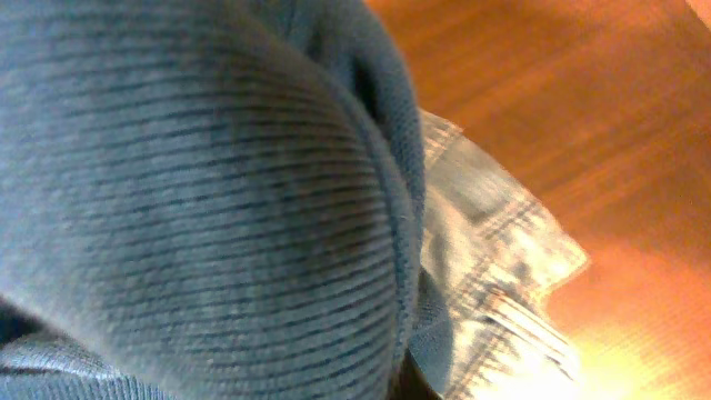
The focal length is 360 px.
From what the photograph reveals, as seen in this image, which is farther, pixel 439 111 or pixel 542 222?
pixel 439 111

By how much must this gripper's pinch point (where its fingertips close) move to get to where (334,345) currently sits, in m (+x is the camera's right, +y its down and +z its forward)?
(-0.003, -0.012, -0.037)

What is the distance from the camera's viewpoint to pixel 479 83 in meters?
0.246

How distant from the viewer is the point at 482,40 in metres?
0.249

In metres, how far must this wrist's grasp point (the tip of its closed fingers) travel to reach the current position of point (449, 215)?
0.091

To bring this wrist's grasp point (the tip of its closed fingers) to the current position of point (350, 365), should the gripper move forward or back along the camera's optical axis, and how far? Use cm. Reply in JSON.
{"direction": "back", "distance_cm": 3.6}

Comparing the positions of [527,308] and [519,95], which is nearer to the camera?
[527,308]

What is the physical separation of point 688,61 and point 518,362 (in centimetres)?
23.4

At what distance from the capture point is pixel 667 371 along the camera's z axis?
214 millimetres

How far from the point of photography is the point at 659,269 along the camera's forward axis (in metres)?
0.221

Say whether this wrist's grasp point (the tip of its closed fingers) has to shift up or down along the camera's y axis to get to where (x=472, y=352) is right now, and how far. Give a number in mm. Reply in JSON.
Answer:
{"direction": "down", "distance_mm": 32}

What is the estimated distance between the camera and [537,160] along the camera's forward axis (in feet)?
0.773

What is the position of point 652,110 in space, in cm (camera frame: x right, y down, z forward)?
(19.7, -5.8, 23.3)

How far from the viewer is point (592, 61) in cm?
24.1

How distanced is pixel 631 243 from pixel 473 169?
0.132 metres

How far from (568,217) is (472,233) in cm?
10.4

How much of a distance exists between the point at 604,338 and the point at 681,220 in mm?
88

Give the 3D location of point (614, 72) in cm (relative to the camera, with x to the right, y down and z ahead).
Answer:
(17.6, -8.4, 23.8)

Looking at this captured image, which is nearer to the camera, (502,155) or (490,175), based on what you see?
(490,175)

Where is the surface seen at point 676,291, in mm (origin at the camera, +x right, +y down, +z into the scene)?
(199, 57, 219)

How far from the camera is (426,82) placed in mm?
249

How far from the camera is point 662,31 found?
0.784ft

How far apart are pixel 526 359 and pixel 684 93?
0.698 ft

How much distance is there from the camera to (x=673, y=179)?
0.227 m

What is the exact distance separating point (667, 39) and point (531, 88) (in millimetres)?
94
